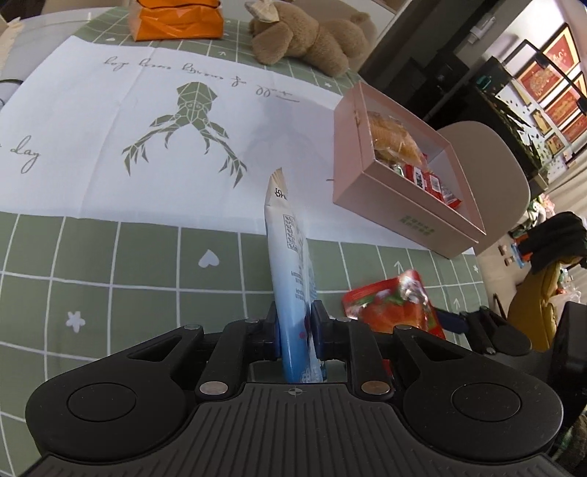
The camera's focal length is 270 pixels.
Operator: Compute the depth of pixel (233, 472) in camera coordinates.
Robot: approximately 3.5 cm
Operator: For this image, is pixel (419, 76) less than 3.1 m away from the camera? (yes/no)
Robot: yes
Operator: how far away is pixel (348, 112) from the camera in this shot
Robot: approximately 32.3 cm
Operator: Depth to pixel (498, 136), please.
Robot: approximately 63.4 cm
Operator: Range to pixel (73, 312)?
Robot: approximately 12.9 cm
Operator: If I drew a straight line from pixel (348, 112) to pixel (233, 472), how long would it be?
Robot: approximately 36.5 cm
